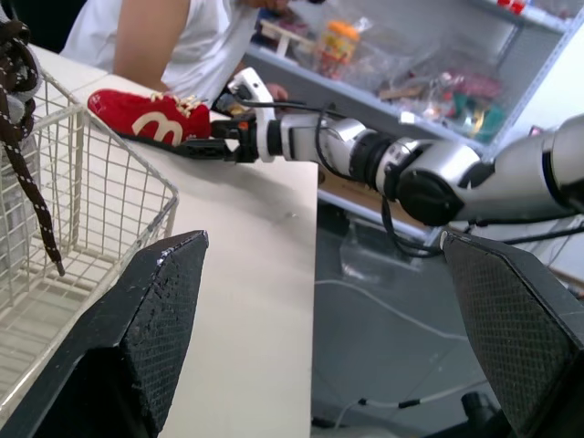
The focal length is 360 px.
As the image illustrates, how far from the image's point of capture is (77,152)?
0.742 feet

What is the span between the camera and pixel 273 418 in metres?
0.26

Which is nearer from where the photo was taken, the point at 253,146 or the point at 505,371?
the point at 505,371

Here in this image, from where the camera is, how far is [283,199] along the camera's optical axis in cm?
50.3

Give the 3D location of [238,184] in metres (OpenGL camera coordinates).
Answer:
(-0.078, 0.045, -0.490)

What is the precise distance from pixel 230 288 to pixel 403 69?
139.6cm

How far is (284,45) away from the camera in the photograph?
4.714 feet

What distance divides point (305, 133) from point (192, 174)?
0.506ft

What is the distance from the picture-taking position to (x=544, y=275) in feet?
0.23

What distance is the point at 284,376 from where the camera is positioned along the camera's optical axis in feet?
0.93

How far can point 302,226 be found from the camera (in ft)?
1.53

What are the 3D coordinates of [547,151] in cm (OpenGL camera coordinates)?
(20.4, 5.4, -29.0)

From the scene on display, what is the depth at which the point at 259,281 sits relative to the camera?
357 millimetres

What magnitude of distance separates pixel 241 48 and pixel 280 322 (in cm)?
88.9

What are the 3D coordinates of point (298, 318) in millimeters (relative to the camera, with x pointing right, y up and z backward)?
(3, -95, -338)

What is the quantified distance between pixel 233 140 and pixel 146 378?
1.504 ft

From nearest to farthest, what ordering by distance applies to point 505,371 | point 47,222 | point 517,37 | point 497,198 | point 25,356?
point 505,371, point 47,222, point 25,356, point 497,198, point 517,37

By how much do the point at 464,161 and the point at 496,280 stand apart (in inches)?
12.30

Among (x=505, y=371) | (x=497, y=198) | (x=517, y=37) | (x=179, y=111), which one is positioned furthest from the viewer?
(x=517, y=37)

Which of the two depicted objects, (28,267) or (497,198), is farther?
(497,198)

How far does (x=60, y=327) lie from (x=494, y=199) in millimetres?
366

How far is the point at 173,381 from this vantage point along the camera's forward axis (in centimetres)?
7.5
